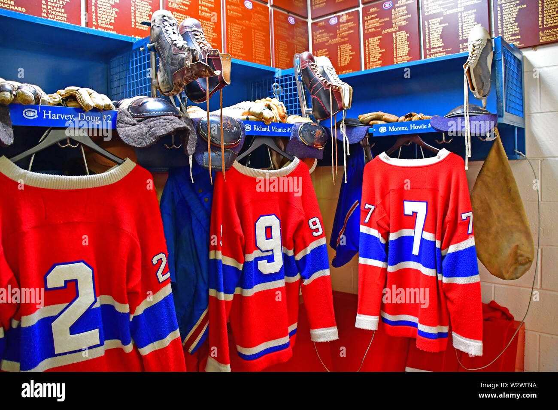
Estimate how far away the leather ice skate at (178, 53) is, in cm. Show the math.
Edge pixels: (158, 10), (210, 76)
True span: about 28.1 cm
Span in the image = sqrt((210 - 158)^2 + (76 - 10)^2) = 84 px
Focal length: about 440 px
Distance from the camera = focal length * true span / span in the image = 440 * 28.1 / 84 = 147.2 cm
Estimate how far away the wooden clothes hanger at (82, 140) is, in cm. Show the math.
Edge pixels: (10, 159), (123, 161)
True span: about 34.2 cm
Span in the image = sqrt((123 - 10)^2 + (161 - 159)^2) = 113 px
Distance from the camera = focal length * true span / span in the image = 440 * 34.2 / 113 = 133.2 cm
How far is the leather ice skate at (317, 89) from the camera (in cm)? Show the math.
Edge pixels: (308, 51), (320, 120)
True span: about 31.2 cm
Span in the image = sqrt((320 - 308)^2 + (120 - 51)^2) = 70 px
Distance from the camera = focal length * true span / span in the image = 440 * 31.2 / 70 = 196.1 cm
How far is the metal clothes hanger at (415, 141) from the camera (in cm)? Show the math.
Edge pixels: (385, 152), (439, 149)
True span: about 24.7 cm
Span in the image = sqrt((439 - 385)^2 + (152 - 149)^2) = 54 px
Distance from the camera = focal length * true span / span in the image = 440 * 24.7 / 54 = 201.3 cm
